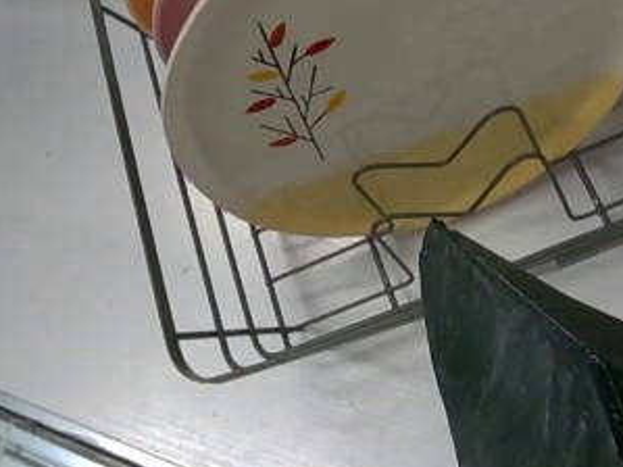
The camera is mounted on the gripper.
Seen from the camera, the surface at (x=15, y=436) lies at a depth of 52.5 cm.
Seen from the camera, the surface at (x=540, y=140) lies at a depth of 39.3 cm.
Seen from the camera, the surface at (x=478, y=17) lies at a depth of 33.0 cm.
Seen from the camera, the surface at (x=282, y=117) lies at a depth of 35.9 cm.
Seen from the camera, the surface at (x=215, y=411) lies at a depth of 48.1 cm.
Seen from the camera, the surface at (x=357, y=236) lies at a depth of 43.0 cm.
